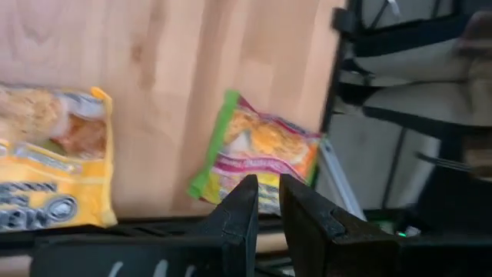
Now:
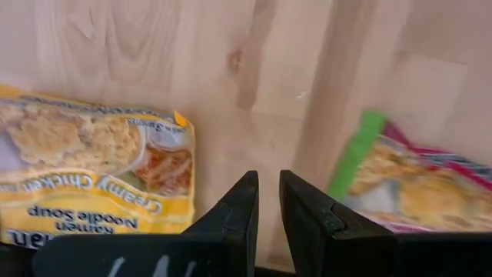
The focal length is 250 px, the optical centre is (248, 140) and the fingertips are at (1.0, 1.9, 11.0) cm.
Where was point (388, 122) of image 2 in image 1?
[241, 97]
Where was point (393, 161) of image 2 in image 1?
[246, 119]
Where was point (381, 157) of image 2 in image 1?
[239, 117]
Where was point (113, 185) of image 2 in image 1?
[31, 153]
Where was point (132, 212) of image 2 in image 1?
[53, 176]
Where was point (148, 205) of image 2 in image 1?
[69, 168]
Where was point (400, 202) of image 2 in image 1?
[252, 143]
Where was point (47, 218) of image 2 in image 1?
out of view
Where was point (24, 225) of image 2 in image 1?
out of view
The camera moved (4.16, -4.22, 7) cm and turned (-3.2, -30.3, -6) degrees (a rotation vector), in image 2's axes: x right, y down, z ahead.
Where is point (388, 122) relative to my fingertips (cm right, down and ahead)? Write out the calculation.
Same point in image 1: (241, 97)
Lens distortion: small
Without the rotation = (241, 97) rotated by (3.2, 30.3, 6) degrees = (392, 82)
Shift in y = 82 − 122 = -40 px
Pixels from centre = 82 − 140 = -58 px
Depth = (focal length × move down − pixels from centre × move ahead) / shift = (250 × (-4.22) − (-58) × 7) / (-40) = (-1055 − (-406)) / (-40) = -649 / (-40) = 16.2 cm
Right of the camera = (x − centre x) × depth / focal length = (388 − 248) × 16.2 / 250 = 9.1 cm
Down from the camera = (y − centre y) × depth / focal length = (122 − 140) × 16.2 / 250 = -1.2 cm
From the fingertips = (right, down, depth) − fingertips = (9.1, -1.2, 16.2) − (1.0, 1.9, 11.0) = (8.1, -3.1, 5.2) cm
Would closing now pinch that exact spot? no
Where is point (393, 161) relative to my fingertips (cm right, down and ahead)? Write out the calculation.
Same point in image 1: (246, 119)
Lens distortion: small
Without the rotation = (246, 119) rotated by (3.2, 30.3, 6) degrees = (395, 108)
Shift in y = 108 − 161 = -53 px
Pixels from centre = 108 − 140 = -32 px
Depth = (focal length × move down − pixels from centre × move ahead) / shift = (250 × (-4.22) − (-32) × 7) / (-53) = (-1055 − (-224)) / (-53) = -831 / (-53) = 15.7 cm
Right of the camera ≈ 9.2 cm
Down from the camera ≈ 1.4 cm
From the fingertips = (right, down, depth) − fingertips = (9.2, 1.4, 15.7) − (1.0, 1.9, 11.0) = (8.2, -0.5, 4.7) cm
Would closing now pinch that exact spot? no
